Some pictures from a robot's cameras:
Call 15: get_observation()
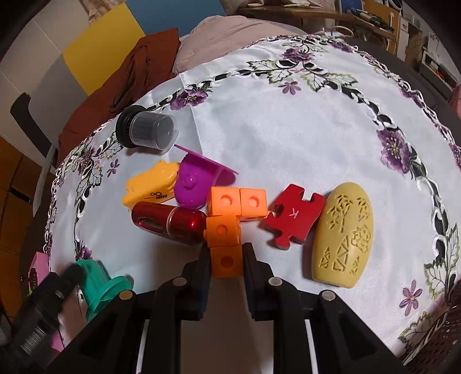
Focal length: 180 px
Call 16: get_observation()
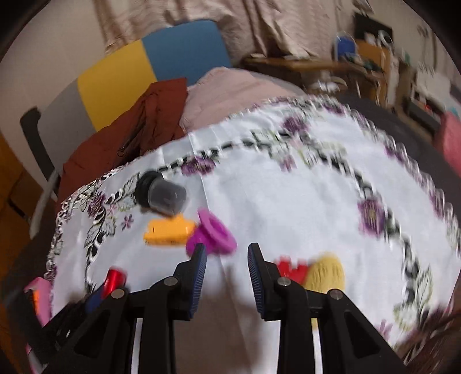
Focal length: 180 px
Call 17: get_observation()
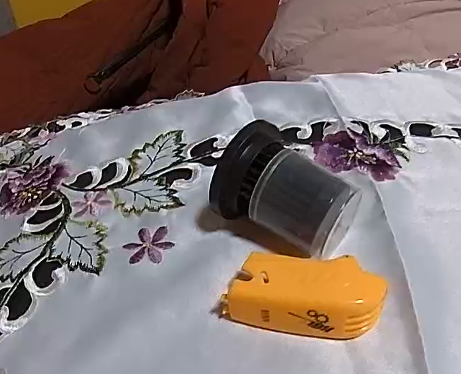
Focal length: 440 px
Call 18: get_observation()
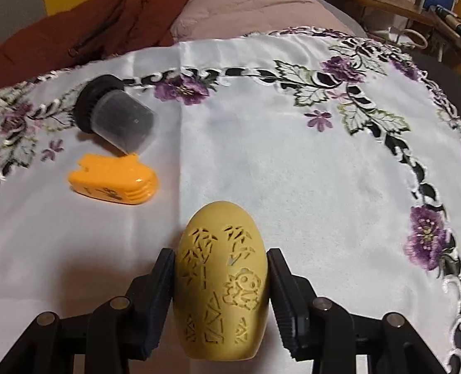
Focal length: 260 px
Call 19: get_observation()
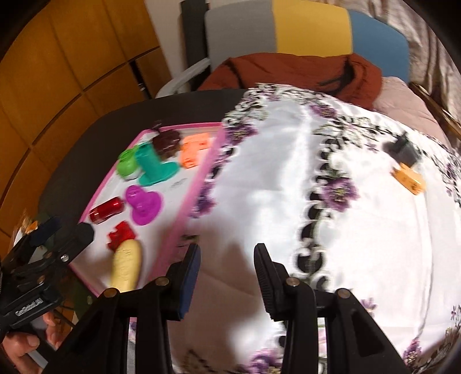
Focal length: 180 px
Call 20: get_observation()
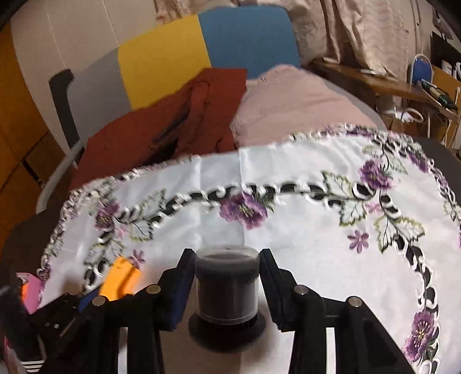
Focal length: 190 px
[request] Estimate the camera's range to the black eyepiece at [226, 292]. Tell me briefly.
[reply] I'd estimate 3.7 in.
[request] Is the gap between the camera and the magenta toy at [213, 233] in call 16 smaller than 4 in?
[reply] No
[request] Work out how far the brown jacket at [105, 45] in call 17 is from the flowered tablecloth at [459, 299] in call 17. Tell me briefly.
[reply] 21.9 in
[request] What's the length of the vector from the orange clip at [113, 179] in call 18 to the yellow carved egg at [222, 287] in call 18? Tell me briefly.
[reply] I'd say 4.5 in.
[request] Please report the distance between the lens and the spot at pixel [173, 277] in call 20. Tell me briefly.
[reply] Somewhere near 3.3 in.
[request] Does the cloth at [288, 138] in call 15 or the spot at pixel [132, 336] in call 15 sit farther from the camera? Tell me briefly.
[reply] The cloth at [288, 138] in call 15 is further.
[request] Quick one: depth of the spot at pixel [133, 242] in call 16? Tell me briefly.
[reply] It's about 8.8 in away.
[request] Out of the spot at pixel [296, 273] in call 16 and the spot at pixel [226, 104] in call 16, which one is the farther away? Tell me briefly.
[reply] It would be the spot at pixel [226, 104] in call 16.
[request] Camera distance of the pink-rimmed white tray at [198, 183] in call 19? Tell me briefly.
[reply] 8.6 in from the camera.
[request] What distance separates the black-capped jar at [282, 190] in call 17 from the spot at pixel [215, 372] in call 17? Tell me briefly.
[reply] Roughly 3.6 in.
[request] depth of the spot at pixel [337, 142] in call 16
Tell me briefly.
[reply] 10.6 in or so.
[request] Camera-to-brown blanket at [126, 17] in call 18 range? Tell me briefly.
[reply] It's 16.4 in away.
